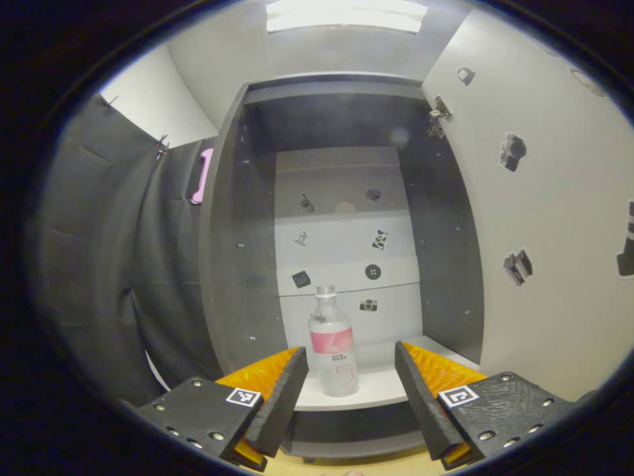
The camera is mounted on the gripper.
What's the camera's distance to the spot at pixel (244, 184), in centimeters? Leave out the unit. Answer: 36.1
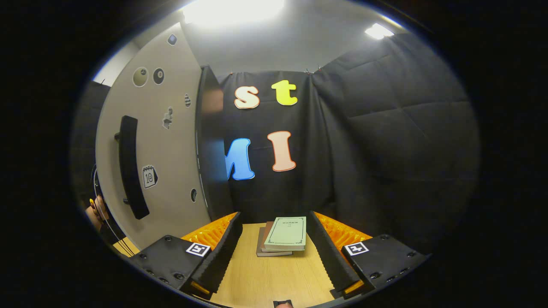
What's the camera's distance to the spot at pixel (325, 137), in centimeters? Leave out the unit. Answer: 89.6
